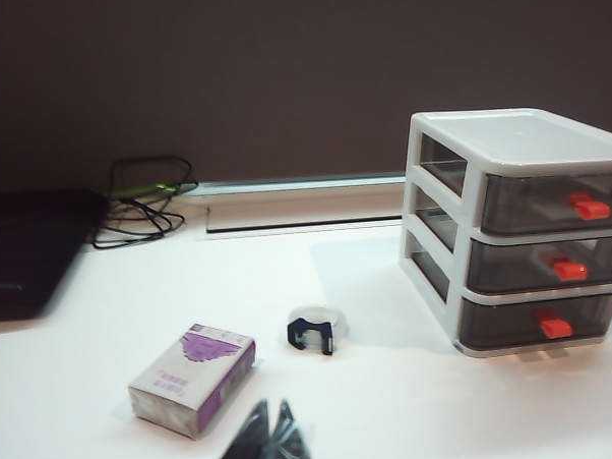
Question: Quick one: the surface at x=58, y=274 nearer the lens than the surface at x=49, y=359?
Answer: Nope.

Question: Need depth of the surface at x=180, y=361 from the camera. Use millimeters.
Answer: 319 mm.

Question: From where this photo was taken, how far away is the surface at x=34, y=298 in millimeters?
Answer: 415 mm.

